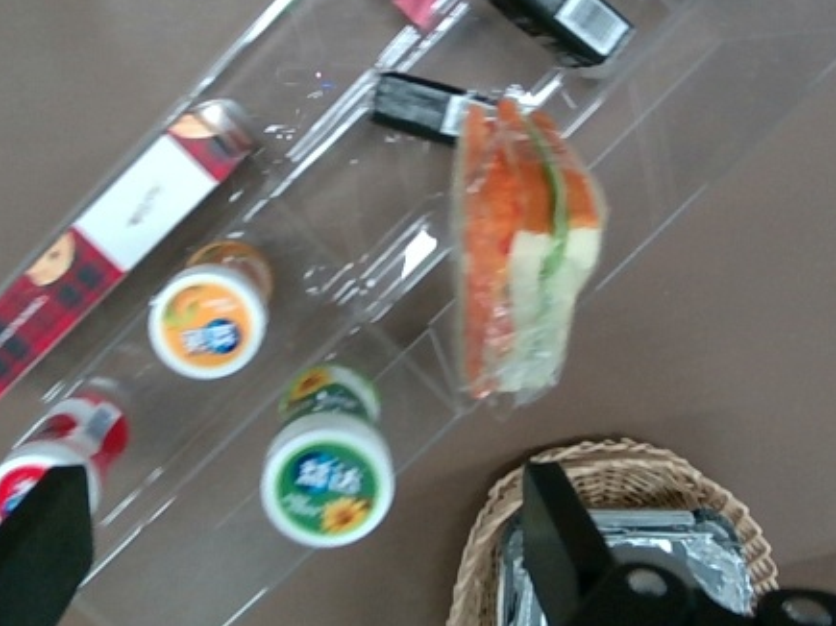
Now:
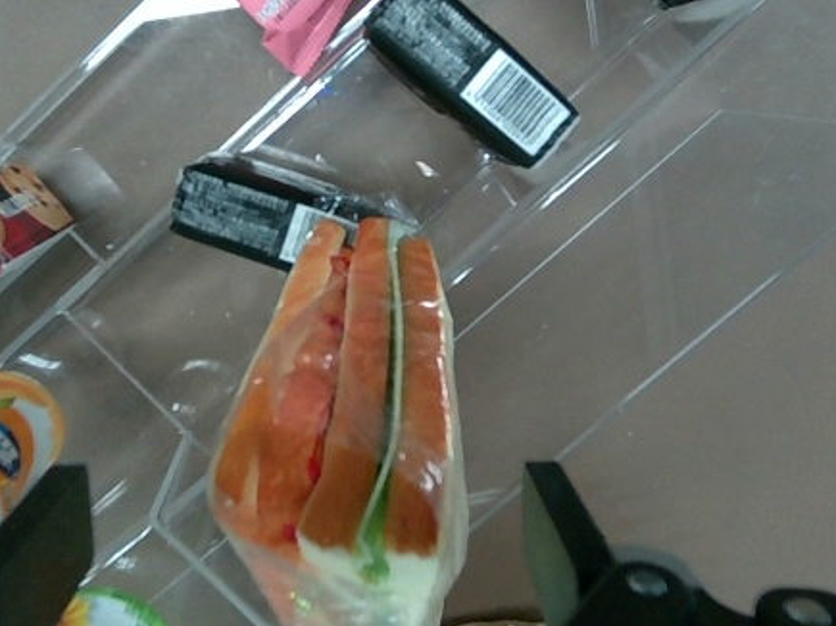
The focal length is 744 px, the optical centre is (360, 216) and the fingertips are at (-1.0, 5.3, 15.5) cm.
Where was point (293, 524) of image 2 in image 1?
[514, 228]
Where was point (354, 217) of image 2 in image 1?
[488, 101]
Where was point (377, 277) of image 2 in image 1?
[521, 126]
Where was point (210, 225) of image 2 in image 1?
[398, 111]
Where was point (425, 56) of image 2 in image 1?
out of view
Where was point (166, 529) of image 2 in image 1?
[373, 327]
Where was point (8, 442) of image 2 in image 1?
[254, 275]
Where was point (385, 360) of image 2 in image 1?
[540, 164]
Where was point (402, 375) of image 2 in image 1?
[555, 165]
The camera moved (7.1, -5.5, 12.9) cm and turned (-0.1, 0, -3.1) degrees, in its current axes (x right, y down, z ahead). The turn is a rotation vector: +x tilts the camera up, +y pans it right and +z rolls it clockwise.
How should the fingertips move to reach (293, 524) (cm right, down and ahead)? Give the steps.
Match in image 1: (514, 228)
Lens distortion: small
Corrected for the turn = (514, 228) rotated by (0.1, 0, 3.1) degrees = (513, 235)
Parallax in y = 235 - 524 = -289 px
Pixels from centre = 235 - 216 = 19 px
Depth = (focal length × move down - pixels from centre × move ahead) / parallax = (744 × (-5.5) - 19 × 12.9) / (-289) = (-4092 - 245.1) / (-289) = -4337.1 / (-289) = 15.0 cm
Right of the camera = (x - centre x) × depth / focal length = (293 - 360) × 15.0 / 744 = -1.4 cm
Down from the camera = (y - centre y) × depth / focal length = (524 - 216) × 15.0 / 744 = 6.2 cm
From the fingertips = (right, down, depth) - fingertips = (-1.4, 6.2, 15.0) - (-1.0, 5.3, 15.5) = (-0.4, 0.9, -0.5) cm
Would the fingertips close on that exact spot? yes
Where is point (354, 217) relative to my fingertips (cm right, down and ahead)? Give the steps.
Match in image 1: (488, 101)
Lens distortion: small
Corrected for the turn = (488, 101) rotated by (0.1, 0, 3.1) degrees = (494, 107)
Parallax in x = 494 - 354 = 140 px
Pixels from centre = 494 - 360 = 134 px
Depth = (focal length × move right - pixels from centre × move ahead) / parallax = (744 × 7.1 - 134 × 12.9) / 140 = (5282.4 - 1728.6) / 140 = 3553.8 / 140 = 25.4 cm
Right of the camera = (x - centre x) × depth / focal length = (354 - 360) × 25.4 / 744 = -0.2 cm
Down from the camera = (y - centre y) × depth / focal length = (217 - 216) × 25.4 / 744 = 0.0 cm
From the fingertips = (right, down, depth) - fingertips = (-0.2, 0.0, 25.4) - (-1.0, 5.3, 15.5) = (0.8, -5.3, 9.9) cm
Would the fingertips close on that exact spot? no
